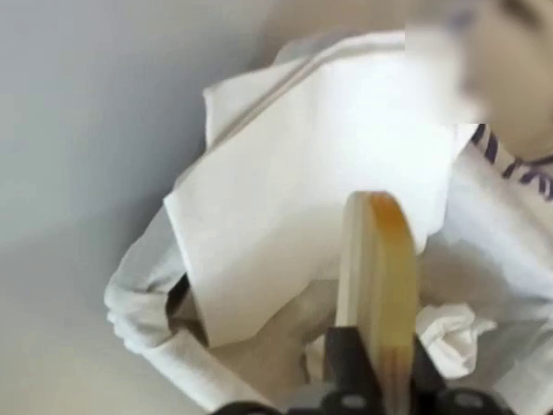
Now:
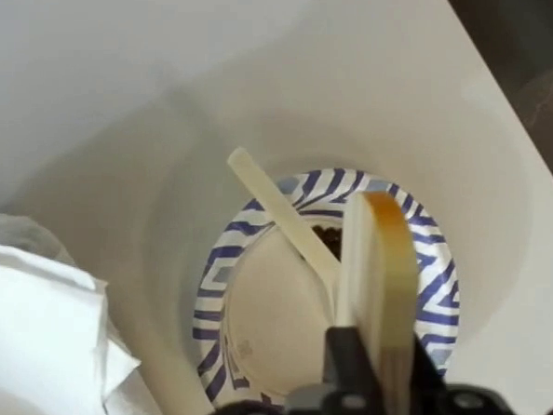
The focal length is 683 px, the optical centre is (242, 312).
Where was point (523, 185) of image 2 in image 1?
out of view
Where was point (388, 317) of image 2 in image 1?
moved
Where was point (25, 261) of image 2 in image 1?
[377, 43]
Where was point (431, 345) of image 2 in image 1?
out of view
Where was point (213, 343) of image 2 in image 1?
hidden
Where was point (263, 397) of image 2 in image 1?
[515, 161]
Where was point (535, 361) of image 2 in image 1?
out of view
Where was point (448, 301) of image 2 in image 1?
out of view
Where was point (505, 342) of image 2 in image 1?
out of view
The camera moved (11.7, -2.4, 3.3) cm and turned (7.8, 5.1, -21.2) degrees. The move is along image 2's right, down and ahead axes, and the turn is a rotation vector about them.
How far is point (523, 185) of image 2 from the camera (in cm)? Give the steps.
Same point in image 1: out of view, so can't triangulate
Depth ≈ 41.7 cm
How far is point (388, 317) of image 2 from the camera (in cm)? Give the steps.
Same point in image 1: it moved, so can't triangulate
Depth ≈ 14.8 cm
